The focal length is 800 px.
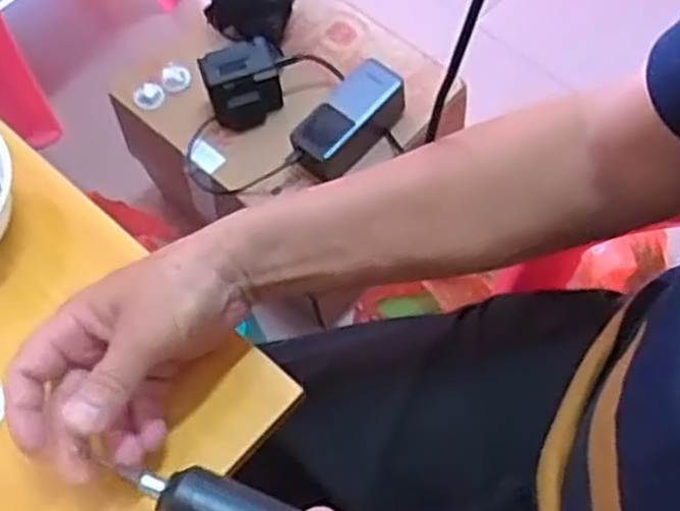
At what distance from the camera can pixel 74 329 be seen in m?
0.424

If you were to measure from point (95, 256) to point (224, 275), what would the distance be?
5.77 inches

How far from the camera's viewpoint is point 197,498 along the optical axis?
0.386 meters

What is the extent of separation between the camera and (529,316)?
575 mm

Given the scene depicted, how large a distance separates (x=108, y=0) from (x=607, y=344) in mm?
1210

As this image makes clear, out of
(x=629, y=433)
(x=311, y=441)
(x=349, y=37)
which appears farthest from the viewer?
(x=349, y=37)

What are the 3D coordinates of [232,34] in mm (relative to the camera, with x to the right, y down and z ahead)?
(-127, -261, 947)

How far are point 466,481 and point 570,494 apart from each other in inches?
3.04

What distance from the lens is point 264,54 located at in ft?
2.751

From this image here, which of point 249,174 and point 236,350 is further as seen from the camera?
point 249,174

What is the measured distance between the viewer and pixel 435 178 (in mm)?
441

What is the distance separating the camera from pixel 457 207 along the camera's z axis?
17.16 inches

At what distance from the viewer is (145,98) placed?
0.903 metres

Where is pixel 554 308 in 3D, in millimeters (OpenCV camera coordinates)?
(156, 39, 574)

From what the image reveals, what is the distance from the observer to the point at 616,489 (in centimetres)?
38.7

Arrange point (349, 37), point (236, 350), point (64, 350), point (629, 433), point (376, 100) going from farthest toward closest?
point (349, 37)
point (376, 100)
point (236, 350)
point (64, 350)
point (629, 433)

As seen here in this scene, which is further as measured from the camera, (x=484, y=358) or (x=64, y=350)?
(x=484, y=358)

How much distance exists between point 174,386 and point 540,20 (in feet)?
3.536

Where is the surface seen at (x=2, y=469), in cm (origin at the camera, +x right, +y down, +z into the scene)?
(-19.2, 12.2, 46.1)

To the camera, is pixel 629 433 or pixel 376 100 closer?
pixel 629 433

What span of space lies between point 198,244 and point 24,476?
16.9 cm

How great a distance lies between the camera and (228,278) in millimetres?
430

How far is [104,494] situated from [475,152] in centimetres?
28.2
